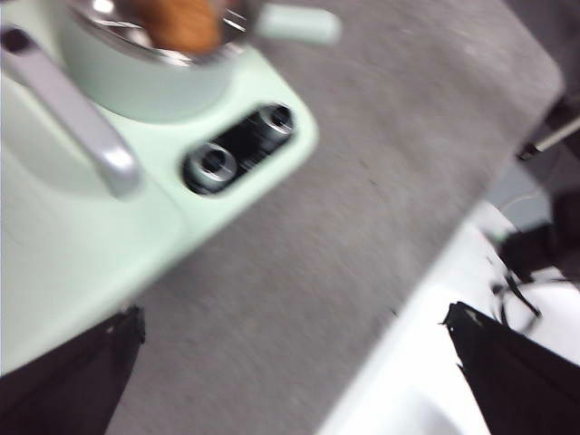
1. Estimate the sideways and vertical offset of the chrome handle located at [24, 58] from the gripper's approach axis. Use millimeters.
Move 174 millimeters left and 74 millimeters up.
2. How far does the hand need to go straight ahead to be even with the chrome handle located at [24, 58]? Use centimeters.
Approximately 17.5 centimeters.
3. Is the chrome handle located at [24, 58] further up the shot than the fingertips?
Yes.
